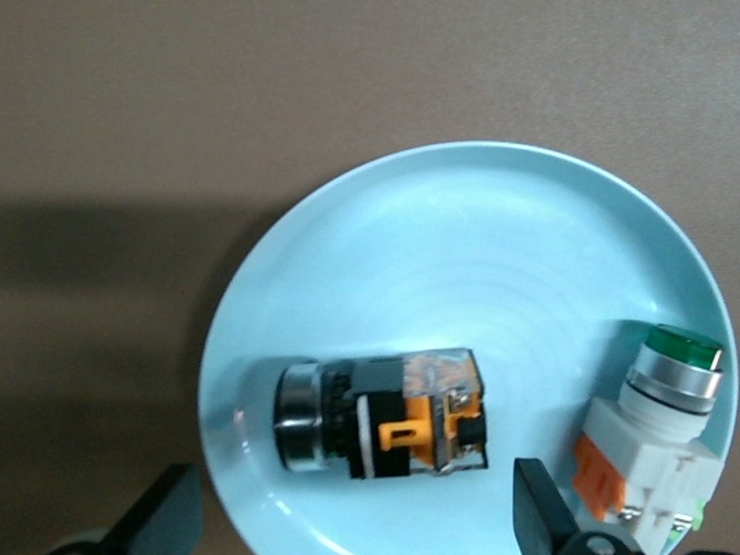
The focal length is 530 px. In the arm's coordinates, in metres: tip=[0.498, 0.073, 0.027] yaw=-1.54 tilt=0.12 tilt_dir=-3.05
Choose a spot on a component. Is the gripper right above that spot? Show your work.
Component: at (402, 415)
Where the gripper would land: (359, 469)
Error right in the image ≈ 0.014 m
Error up in the image ≈ 0.018 m
Image right, in the arm's axes = (cos(yaw), sin(yaw)) = (cos(-1.54), sin(-1.54)) = (0.031, -1.000)
Image up, in the arm's axes = (-sin(yaw), cos(yaw)) = (1.000, 0.031)
Move = error right × image right + error up × image up = 0.014 × (0.031, -1.000) + 0.018 × (1.000, 0.031) = (0.018, -0.013) m
New position = tip + move = (0.498, 0.073) + (0.018, -0.013) = (0.516, 0.060) m
Distance to move = √(0.018² + (-0.013)²) = 0.022 m
Lined up (within 0.02 m)? 0.022 ≥ 0.02, so no
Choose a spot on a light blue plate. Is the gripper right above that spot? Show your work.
Light blue plate: at (512, 252)
Where the gripper would land: (359, 469)
Error right in the image ≈ 0.054 m
Error up in the image ≈ 0.061 m
Image right, in the arm's axes = (cos(yaw), sin(yaw)) = (cos(-1.54), sin(-1.54)) = (0.031, -1.000)
Image up, in the arm's axes = (-sin(yaw), cos(yaw)) = (1.000, 0.031)
Move = error right × image right + error up × image up = 0.054 × (0.031, -1.000) + 0.061 × (1.000, 0.031) = (0.063, -0.052) m
New position = tip + move = (0.498, 0.073) + (0.063, -0.052) = (0.561, 0.021) m
Distance to move = √(0.063² + (-0.052)²) = 0.082 m
Lined up (within 0.02 m)? 0.082 ≥ 0.02, so no
